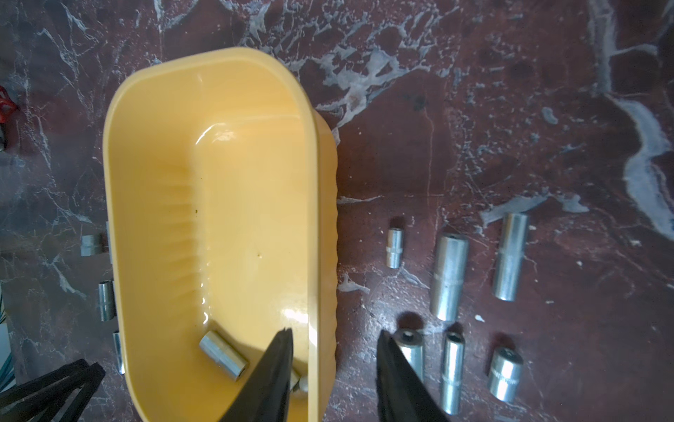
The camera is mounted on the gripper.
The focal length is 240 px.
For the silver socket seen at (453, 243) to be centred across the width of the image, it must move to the left.
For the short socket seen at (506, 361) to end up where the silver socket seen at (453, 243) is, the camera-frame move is 3.1 centimetres left, 6.4 centimetres up and 0.0 centimetres forward.
